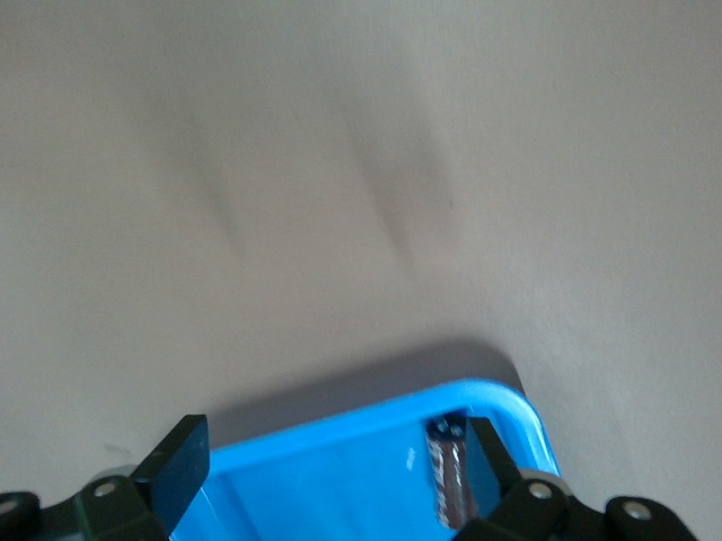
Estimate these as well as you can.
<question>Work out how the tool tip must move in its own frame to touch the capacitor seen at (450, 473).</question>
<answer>right by 5.9 cm / down by 5.8 cm / forward by 7.9 cm</answer>
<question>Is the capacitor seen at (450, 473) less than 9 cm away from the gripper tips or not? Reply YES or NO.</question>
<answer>NO</answer>
